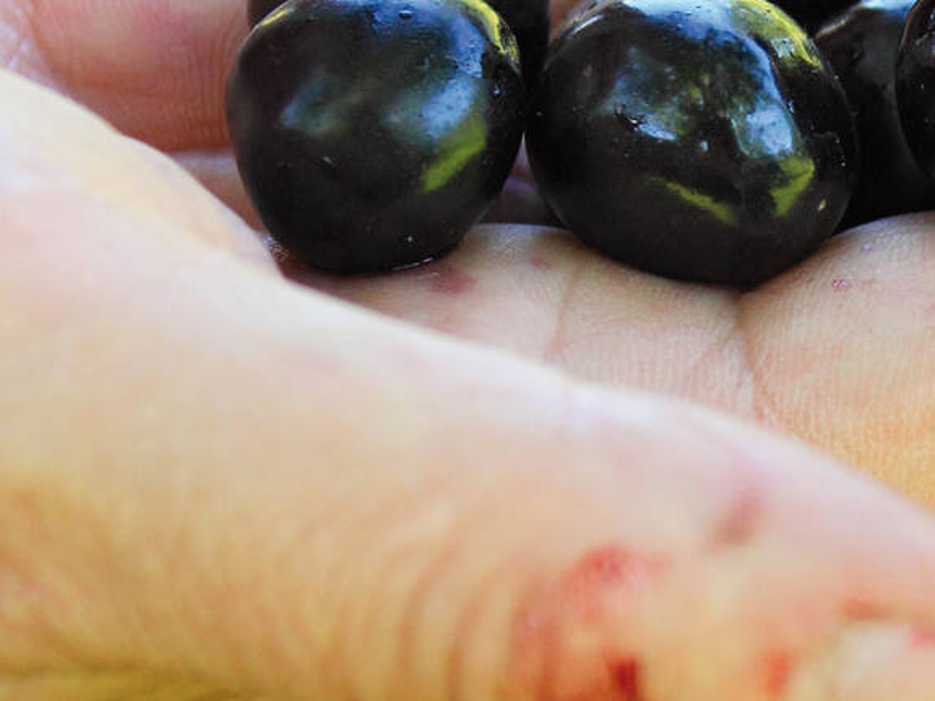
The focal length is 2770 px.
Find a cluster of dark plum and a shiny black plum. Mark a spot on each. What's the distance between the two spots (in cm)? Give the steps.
Cluster of dark plum: pixel (711, 67), depth ≈ 20.5 cm
Shiny black plum: pixel (693, 135), depth ≈ 20.4 cm
Difference in the image plane ≈ 0.5 cm
Depth difference = 20.5 - 20.4 = 0.1 cm
Distance = √(difference in the image plane² + depth difference²) = √(0.5² + 0.1²) = 0.5 cm
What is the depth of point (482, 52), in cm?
20.6
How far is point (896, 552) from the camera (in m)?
0.154
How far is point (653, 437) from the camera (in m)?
0.157
